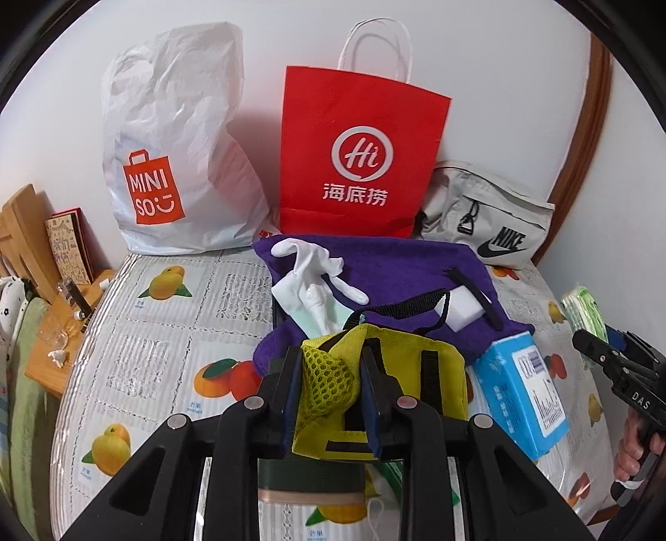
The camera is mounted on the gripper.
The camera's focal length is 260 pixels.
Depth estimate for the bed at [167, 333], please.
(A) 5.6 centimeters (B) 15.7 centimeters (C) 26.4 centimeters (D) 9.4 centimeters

C

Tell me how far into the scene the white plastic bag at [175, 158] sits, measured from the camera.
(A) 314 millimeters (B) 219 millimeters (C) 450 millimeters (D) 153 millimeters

B

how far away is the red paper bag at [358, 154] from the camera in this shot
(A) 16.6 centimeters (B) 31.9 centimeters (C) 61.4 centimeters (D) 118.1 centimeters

B

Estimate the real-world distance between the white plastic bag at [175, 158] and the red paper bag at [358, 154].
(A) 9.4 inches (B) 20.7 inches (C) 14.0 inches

A

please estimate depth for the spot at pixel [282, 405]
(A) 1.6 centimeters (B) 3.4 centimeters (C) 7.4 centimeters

C

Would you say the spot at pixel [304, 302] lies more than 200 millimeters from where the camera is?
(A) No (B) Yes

B

